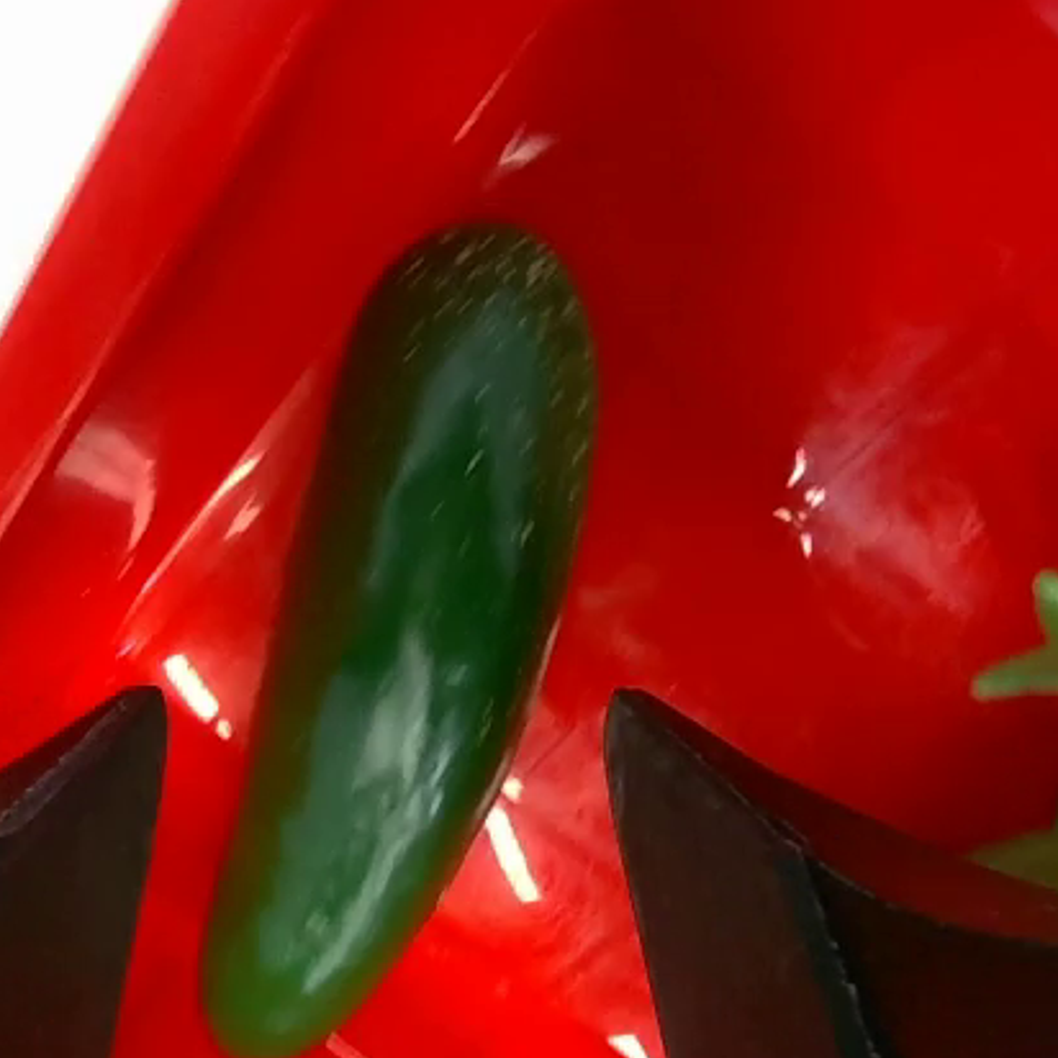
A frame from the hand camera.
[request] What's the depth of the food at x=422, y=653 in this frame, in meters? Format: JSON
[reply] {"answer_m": 0.148}
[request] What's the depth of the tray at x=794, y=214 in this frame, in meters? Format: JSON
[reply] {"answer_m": 0.150}
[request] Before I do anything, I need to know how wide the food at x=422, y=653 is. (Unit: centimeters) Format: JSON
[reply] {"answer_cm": 4.3}
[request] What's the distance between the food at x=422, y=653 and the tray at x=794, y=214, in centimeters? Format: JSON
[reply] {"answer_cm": 8.7}
